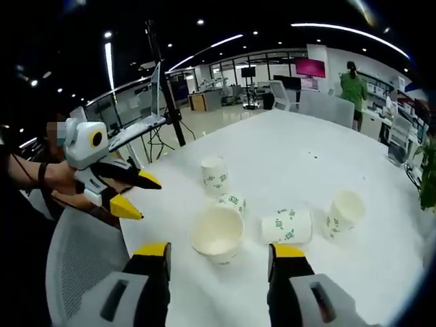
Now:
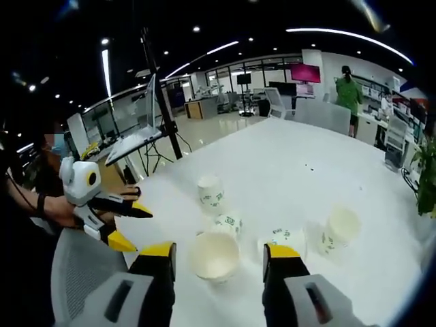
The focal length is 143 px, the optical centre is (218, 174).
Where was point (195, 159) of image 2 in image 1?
[198, 145]
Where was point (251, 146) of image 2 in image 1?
[254, 134]
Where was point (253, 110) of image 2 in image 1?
[257, 103]
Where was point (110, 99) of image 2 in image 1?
[113, 92]
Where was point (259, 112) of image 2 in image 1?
[263, 105]
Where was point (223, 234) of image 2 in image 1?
[226, 209]
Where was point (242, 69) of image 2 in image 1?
[247, 63]
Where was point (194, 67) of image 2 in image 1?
[198, 60]
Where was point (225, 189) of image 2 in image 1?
[229, 172]
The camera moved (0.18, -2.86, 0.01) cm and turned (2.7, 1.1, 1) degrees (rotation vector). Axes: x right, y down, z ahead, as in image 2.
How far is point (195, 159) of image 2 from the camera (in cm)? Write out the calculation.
Match in image 1: (198, 145)
Lens distortion: small
Corrected for the turn = (198, 145) rotated by (-2.7, -1.1, -1) degrees = (195, 152)
Disparity in y = 152 - 159 = -7 px, too small to triangulate
Estimated depth ≈ 61.7 cm
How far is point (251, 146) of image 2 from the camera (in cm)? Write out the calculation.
Match in image 1: (254, 134)
Lens distortion: small
Corrected for the turn = (254, 134) rotated by (-2.7, -1.1, -1) degrees = (250, 141)
Disparity in y = 141 - 146 = -5 px, too small to triangulate
Estimated depth ≈ 63.7 cm
